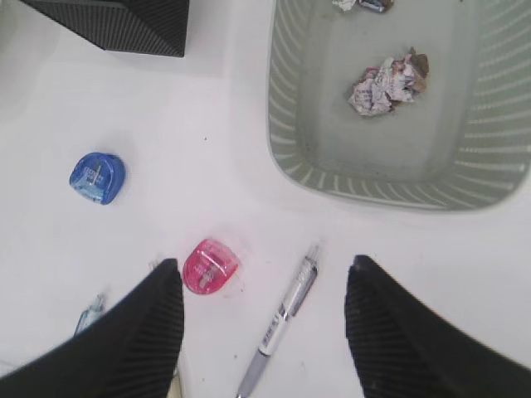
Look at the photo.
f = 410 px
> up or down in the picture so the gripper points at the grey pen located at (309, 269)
Down in the wrist-cam view.
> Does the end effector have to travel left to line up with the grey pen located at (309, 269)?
no
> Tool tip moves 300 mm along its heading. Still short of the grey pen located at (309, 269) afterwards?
no
